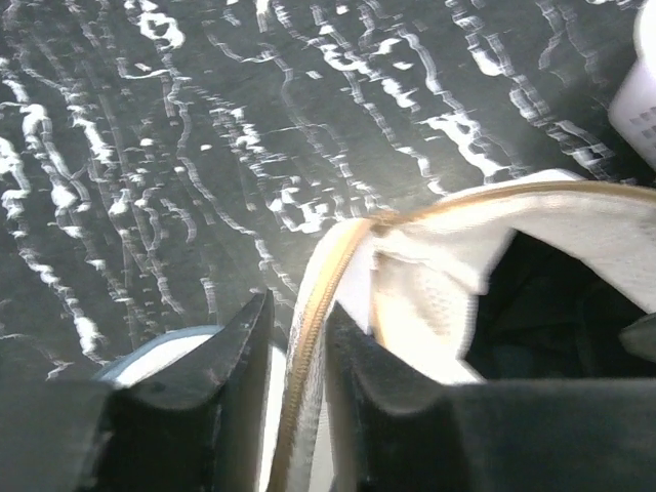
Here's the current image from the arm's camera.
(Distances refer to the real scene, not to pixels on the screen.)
### I'm wondering how far the spot at pixel (x=582, y=86) is from the spot at pixel (x=407, y=29). Round it.
14 centimetres.

### Tell me which of the spot at pixel (x=472, y=41) and the spot at pixel (x=540, y=321) is more distant from the lens.
The spot at pixel (x=472, y=41).

### Along the viewing direction, how far away is the spot at pixel (x=84, y=295)? Round it.
33 centimetres.

### Please compute the straight-line distance between the spot at pixel (x=84, y=250) and the spot at pixel (x=84, y=295). Round it.
4 centimetres.

### i need the depth for the spot at pixel (x=84, y=250)
Round it.
33 centimetres.

### Quick check: how far is the spot at pixel (x=472, y=41) from the spot at pixel (x=540, y=321)? Round it.
22 centimetres.

### Say the depth of the spot at pixel (x=62, y=155). Round it.
34 centimetres.

